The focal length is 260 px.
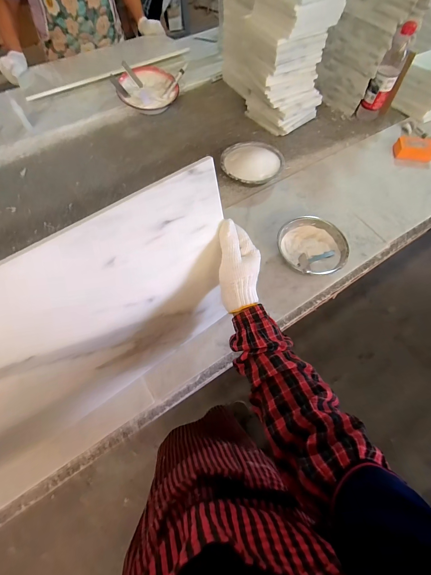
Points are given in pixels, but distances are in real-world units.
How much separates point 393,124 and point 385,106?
63 mm

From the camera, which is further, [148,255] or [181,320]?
[181,320]

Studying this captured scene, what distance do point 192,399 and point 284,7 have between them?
4.405ft

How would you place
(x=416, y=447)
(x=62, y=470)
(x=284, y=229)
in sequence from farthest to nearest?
(x=416, y=447)
(x=284, y=229)
(x=62, y=470)

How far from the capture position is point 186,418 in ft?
3.910

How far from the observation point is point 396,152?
2.402 feet

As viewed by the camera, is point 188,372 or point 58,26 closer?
point 188,372

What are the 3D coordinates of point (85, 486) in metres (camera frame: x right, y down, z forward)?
(-0.536, 0.823, 1.066)

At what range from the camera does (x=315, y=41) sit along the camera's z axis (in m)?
0.640

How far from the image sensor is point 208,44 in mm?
1077

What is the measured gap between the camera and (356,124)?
831mm

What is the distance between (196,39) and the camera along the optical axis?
3.595 ft

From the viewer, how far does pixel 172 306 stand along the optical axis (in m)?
0.419

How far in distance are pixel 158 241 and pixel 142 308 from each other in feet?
0.357

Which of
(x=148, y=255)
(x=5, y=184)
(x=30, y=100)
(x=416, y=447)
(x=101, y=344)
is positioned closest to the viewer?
(x=148, y=255)

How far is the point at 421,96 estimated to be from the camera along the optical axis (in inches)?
31.44

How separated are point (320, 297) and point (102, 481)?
1.165 m

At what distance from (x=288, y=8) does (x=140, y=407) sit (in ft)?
2.909

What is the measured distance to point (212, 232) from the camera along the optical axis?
0.377 metres

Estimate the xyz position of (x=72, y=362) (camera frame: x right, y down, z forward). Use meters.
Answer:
(-0.204, 0.107, 0.368)

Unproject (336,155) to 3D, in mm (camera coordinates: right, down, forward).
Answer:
(342, -373, 730)

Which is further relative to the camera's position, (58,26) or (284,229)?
(58,26)

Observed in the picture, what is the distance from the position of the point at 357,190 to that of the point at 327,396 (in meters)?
0.584
